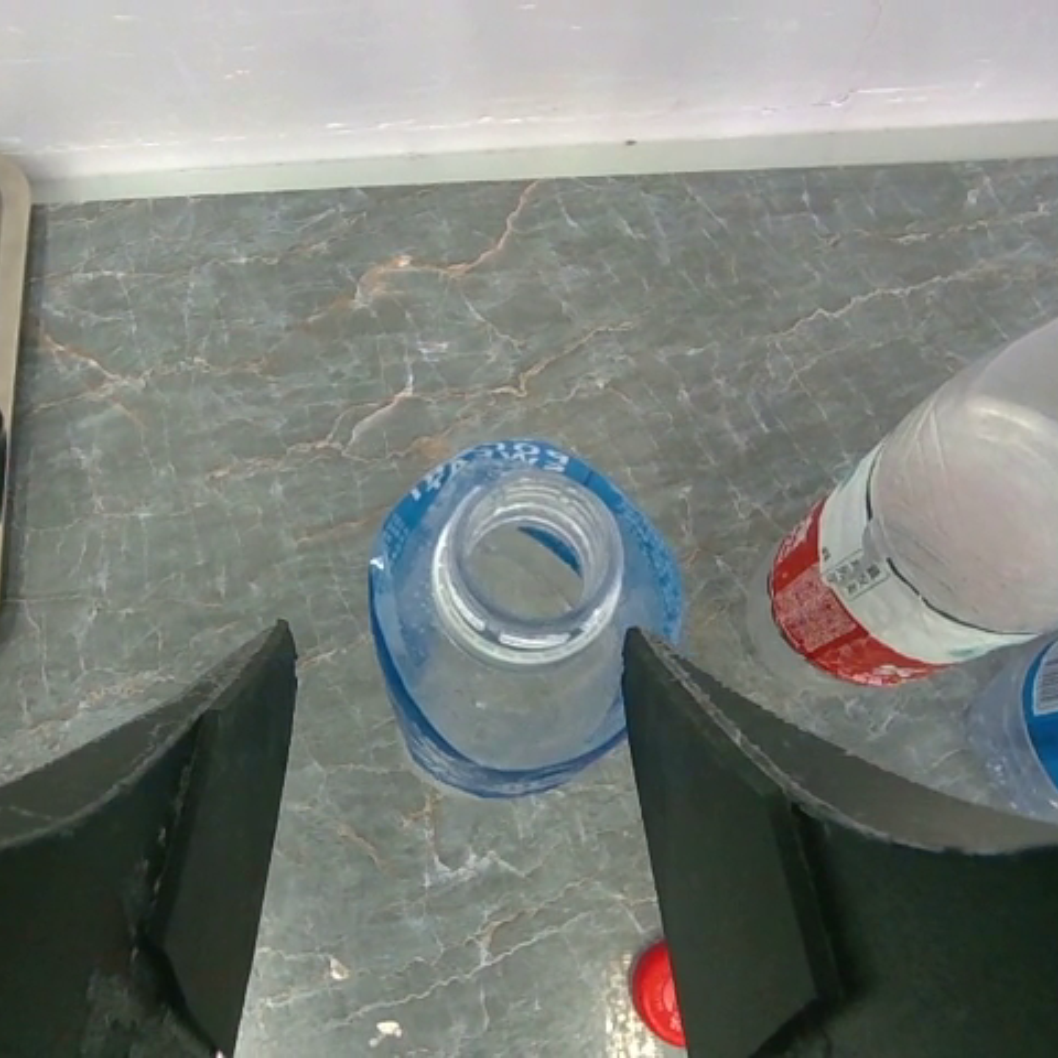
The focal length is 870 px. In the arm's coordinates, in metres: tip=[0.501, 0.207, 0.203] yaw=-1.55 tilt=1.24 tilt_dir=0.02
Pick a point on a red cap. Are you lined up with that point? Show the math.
Red cap: at (653, 981)
Spot straight below the gripper: (463, 692)
Gap right in the picture ≈ 0.061 m
Gap up in the picture ≈ -0.071 m
Picture right, in the arm's axes = (cos(yaw), sin(yaw)) = (cos(-1.55), sin(-1.55)) = (0.021, -1.000)
Picture up, in the arm's axes = (-sin(yaw), cos(yaw)) = (1.000, 0.021)
Move = gap right × picture right + gap up × picture up = 0.061 × (0.021, -1.000) + (-0.071) × (1.000, 0.021) = (-0.070, -0.062) m
New position = tip + move = (0.501, 0.207) + (-0.070, -0.062) = (0.431, 0.145) m
Distance to move = √((-0.070)² + (-0.062)²) = 0.094 m
Lined up (within 0.02 m)? 0.094 ≥ 0.02, so no
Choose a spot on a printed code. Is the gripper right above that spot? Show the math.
Printed code: at (1054, 677)
Spot straight below the gripper: (463, 692)
Gap right in the picture ≈ 0.185 m
Gap up in the picture ≈ 0.019 m
Picture right, in the arm's axes = (cos(yaw), sin(yaw)) = (cos(-1.55), sin(-1.55)) = (0.021, -1.000)
Picture up, in the arm's axes = (-sin(yaw), cos(yaw)) = (1.000, 0.021)
Move = gap right × picture right + gap up × picture up = 0.185 × (0.021, -1.000) + 0.019 × (1.000, 0.021) = (0.023, -0.185) m
New position = tip + move = (0.501, 0.207) + (0.023, -0.185) = (0.524, 0.022) m
Distance to move = √(0.023² + (-0.185)²) = 0.186 m
Lined up (within 0.02 m)? 0.186 ≥ 0.02, so no
